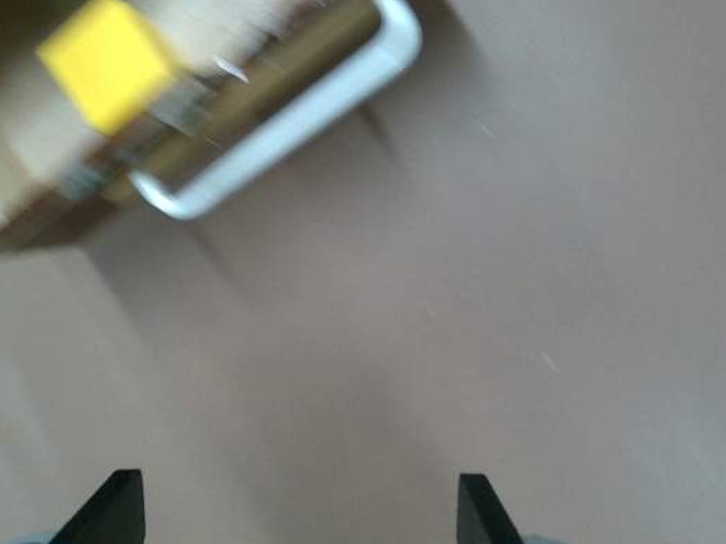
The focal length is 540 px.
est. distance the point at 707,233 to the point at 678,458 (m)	0.177
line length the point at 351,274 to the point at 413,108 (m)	0.138
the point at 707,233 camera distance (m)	0.407
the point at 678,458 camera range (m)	0.423
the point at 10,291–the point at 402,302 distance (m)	0.351
